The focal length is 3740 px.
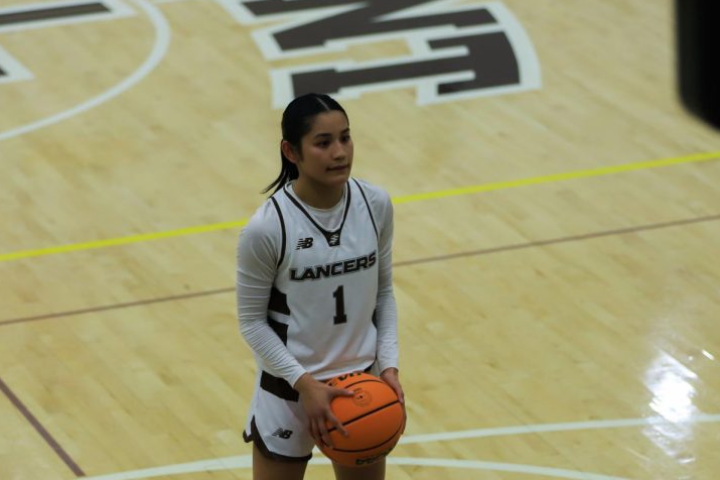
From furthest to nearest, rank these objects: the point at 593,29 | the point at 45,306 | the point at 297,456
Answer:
1. the point at 593,29
2. the point at 45,306
3. the point at 297,456

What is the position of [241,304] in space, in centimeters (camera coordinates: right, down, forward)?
(-34, 18, 1061)

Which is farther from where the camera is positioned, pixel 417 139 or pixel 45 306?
pixel 417 139

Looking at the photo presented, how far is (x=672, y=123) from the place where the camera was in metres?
21.2

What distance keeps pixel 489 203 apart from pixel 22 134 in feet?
10.4

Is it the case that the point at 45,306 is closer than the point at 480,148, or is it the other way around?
the point at 45,306

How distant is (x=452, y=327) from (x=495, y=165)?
3.61 metres

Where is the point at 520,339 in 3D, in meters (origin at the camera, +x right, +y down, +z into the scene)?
(0.70, 0.43, 16.32)

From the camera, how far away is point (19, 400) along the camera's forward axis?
50.5 ft

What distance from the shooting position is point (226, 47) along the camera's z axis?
77.6ft

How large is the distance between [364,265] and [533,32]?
13472 mm

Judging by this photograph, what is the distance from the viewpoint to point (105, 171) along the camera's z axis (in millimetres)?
19973

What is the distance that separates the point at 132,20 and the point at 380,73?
8.25 feet

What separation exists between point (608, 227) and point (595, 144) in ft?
7.16

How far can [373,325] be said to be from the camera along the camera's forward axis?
11013mm

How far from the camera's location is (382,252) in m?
10.9

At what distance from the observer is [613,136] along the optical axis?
2083 cm

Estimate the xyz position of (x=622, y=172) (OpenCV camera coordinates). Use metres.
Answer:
(1.39, -0.35, 19.81)

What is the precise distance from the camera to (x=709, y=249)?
17896 millimetres

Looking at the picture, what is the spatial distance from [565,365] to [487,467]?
5.25 feet

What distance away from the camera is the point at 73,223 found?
1878cm

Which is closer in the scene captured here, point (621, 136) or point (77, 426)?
point (77, 426)

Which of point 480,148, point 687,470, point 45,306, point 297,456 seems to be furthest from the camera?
point 480,148
